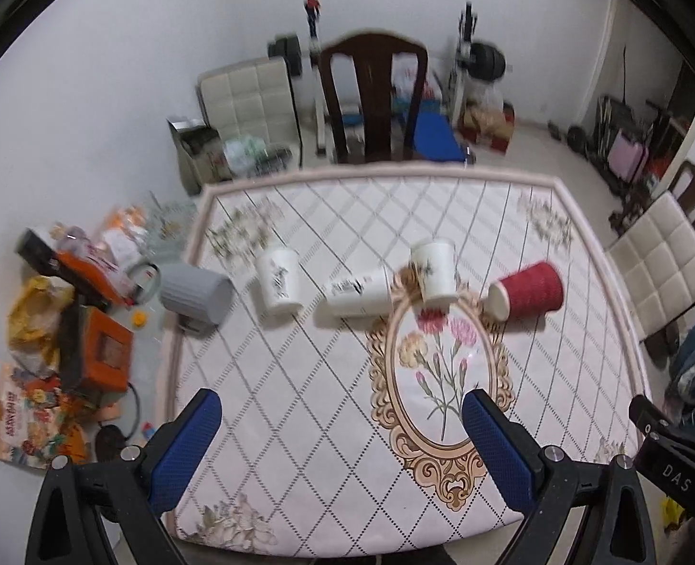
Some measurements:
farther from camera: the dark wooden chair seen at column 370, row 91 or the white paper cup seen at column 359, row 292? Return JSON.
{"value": "dark wooden chair"}
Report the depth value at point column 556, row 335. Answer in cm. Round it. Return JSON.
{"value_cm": 41}
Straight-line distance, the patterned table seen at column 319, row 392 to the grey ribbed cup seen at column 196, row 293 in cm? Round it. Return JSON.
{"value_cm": 23}
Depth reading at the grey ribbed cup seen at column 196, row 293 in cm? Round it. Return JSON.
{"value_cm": 39}
